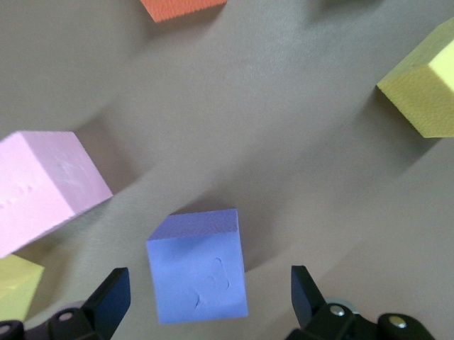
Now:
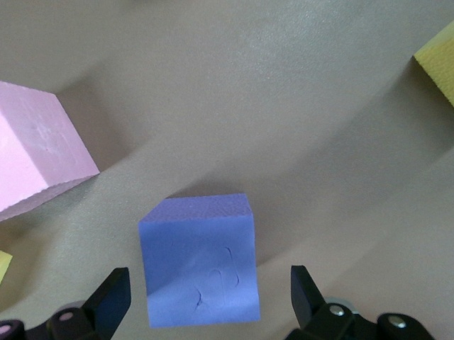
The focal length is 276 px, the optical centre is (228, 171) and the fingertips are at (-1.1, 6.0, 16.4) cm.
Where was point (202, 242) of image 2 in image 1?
[198, 254]
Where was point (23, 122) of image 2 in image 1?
[52, 163]
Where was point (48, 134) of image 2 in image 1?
[71, 168]
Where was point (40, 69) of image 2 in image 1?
[61, 111]
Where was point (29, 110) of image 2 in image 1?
[55, 151]
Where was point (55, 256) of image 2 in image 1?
[79, 266]
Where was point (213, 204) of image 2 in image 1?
[208, 220]
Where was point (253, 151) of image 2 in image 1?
[242, 172]
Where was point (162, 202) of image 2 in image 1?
[166, 219]
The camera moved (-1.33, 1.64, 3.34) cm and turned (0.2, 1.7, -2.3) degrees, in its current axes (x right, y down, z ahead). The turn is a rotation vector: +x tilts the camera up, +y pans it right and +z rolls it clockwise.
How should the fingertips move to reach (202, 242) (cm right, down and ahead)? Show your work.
In image 1: (198, 254)
Lens distortion: small
Without the rotation = (198, 254) rotated by (-0.2, -1.7, 2.3) degrees = (186, 254)
Parallax in x = 186 - 202 = -16 px
Pixels from centre = 186 - 228 = -42 px
Depth = (focal length * move right - pixels from centre * move ahead) / parallax = (276 * (-1.33) - (-42) * 3.34) / (-16) = (-367.08 - (-140.28)) / (-16) = -226.8 / (-16) = 14.2 cm
Right of the camera = (x - centre x) * depth / focal length = (202 - 228) * 14.2 / 276 = -1.3 cm
Down from the camera = (y - centre y) * depth / focal length = (242 - 171) * 14.2 / 276 = 3.7 cm
Offset = (right, down, depth) - fingertips = (-1.3, 3.7, 14.2) - (-1.1, 6.0, 16.4) = (-0.2, -2.3, -2.2) cm
Between the fingers? no
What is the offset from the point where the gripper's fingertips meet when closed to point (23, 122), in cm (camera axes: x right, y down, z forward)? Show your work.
In image 1: (52, 163)
Lens distortion: small
Without the rotation = (52, 163) rotated by (-0.2, -1.7, 2.3) degrees = (41, 156)
Parallax in y = 156 - 122 = 34 px
Pixels from centre = 156 - 171 = -15 px
Depth = (focal length * move down - pixels from centre * move ahead) / parallax = (276 * 1.64 - (-15) * 3.34) / 34 = (452.64 - (-50.1)) / 34 = 502.74 / 34 = 14.8 cm
Right of the camera: about -11.2 cm
Down from the camera: about -2.6 cm
Offset = (right, down, depth) - fingertips = (-11.2, -2.6, 14.8) - (-1.1, 6.0, 16.4) = (-10.1, -8.6, -1.6) cm
Between the fingers? no
